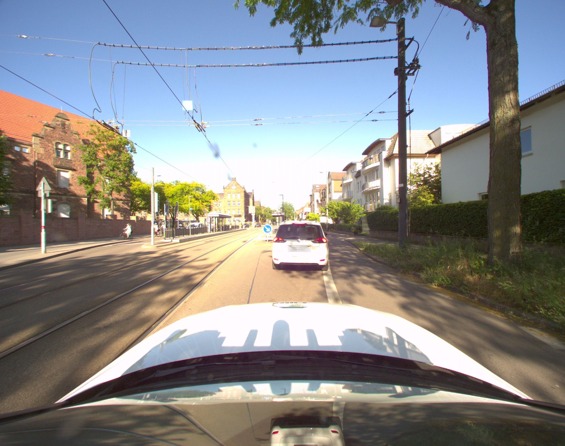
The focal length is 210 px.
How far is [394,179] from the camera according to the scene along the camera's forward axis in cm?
2359

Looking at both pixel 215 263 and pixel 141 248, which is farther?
pixel 141 248

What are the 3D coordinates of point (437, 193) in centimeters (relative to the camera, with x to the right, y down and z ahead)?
(1258, -232, 1765)

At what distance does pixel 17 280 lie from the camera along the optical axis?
6.27 meters

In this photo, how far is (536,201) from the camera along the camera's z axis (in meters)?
6.60

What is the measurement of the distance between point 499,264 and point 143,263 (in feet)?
36.3

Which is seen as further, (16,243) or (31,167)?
(31,167)

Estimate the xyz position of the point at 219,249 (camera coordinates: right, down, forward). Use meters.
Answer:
(-4.07, 1.66, 12.93)

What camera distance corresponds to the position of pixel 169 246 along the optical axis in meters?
15.3

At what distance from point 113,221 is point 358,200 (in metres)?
33.5

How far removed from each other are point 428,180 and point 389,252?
1369cm

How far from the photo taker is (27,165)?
2806 centimetres

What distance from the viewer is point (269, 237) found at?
17889 millimetres

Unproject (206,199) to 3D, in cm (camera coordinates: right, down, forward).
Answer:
(-2140, -586, 5642)

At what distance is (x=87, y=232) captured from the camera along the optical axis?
69.5ft

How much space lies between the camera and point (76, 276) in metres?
6.71

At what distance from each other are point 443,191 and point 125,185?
43.1 metres

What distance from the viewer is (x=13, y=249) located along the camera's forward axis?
1304 centimetres

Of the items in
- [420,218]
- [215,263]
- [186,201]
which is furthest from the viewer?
[186,201]

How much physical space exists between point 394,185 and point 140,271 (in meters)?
24.4

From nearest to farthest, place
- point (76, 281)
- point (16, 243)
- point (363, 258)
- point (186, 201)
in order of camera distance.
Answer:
point (76, 281)
point (363, 258)
point (16, 243)
point (186, 201)

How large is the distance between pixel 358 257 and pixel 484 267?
203 inches

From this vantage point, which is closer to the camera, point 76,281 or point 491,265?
point 491,265
